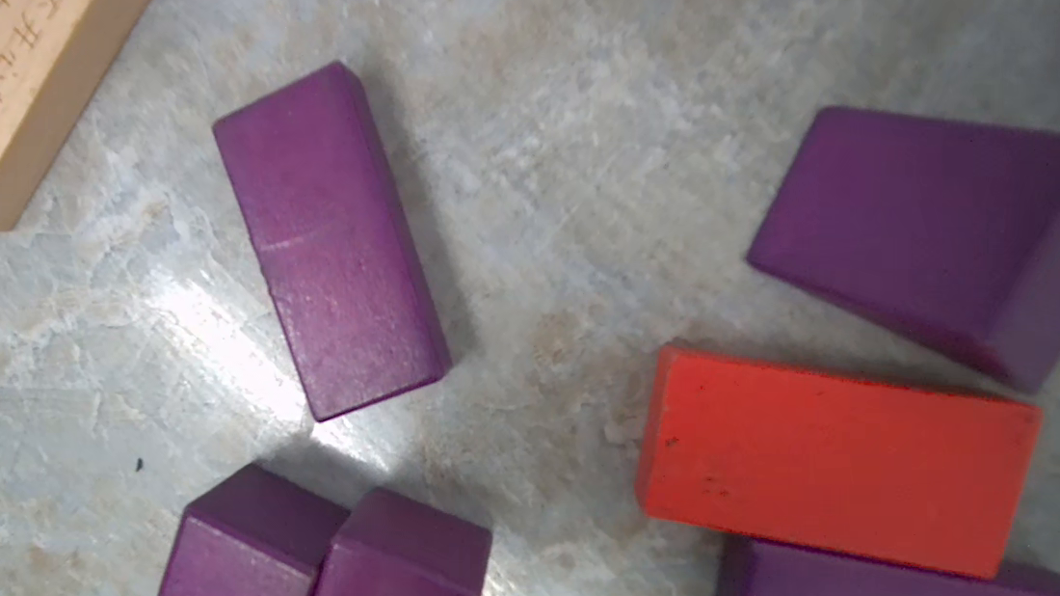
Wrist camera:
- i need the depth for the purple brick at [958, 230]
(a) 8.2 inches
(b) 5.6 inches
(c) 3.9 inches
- c
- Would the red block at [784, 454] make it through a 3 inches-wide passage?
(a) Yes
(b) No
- a
